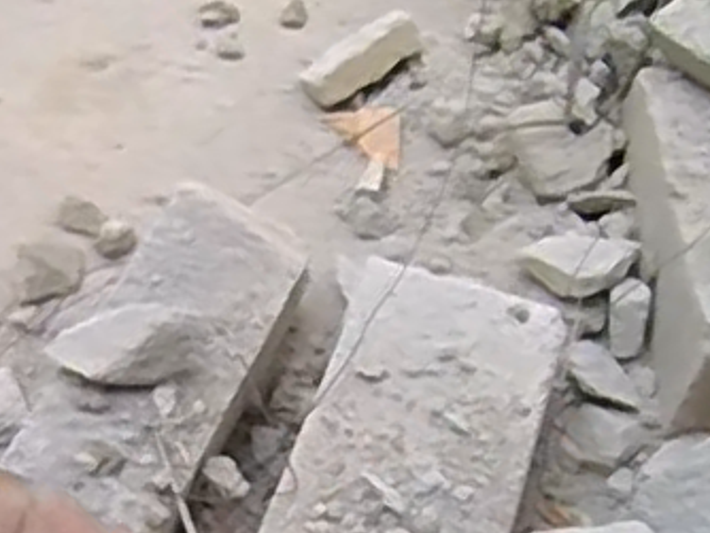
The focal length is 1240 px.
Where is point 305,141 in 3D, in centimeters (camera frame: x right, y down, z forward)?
(-3.0, -7.6, 76.5)

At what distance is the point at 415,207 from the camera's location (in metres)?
0.730

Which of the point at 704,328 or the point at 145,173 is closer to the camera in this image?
the point at 704,328

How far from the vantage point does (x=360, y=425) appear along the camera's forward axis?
549 mm

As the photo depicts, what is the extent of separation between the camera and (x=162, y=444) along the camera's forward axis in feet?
1.775

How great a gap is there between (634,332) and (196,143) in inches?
11.44

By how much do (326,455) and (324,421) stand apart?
0.016 meters

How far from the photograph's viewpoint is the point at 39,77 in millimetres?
797

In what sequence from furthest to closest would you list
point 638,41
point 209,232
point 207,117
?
point 207,117 > point 638,41 > point 209,232

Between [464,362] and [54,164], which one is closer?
[464,362]

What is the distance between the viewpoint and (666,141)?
2.141 feet

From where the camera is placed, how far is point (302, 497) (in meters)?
0.534

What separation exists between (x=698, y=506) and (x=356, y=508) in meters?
0.158

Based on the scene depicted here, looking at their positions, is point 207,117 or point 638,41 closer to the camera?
point 638,41

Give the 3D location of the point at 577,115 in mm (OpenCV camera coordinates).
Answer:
(126, -85, 700)

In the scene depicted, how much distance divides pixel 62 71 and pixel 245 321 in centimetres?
28.8

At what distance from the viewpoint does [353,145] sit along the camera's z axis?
0.760 m

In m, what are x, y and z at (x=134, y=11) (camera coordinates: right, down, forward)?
(-0.143, -0.166, 0.828)

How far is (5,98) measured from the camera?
787 millimetres

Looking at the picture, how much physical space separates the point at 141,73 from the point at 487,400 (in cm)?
36.3

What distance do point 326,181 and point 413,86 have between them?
0.283 feet

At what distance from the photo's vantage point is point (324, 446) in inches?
21.49

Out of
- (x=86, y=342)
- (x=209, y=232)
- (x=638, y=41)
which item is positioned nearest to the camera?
(x=86, y=342)
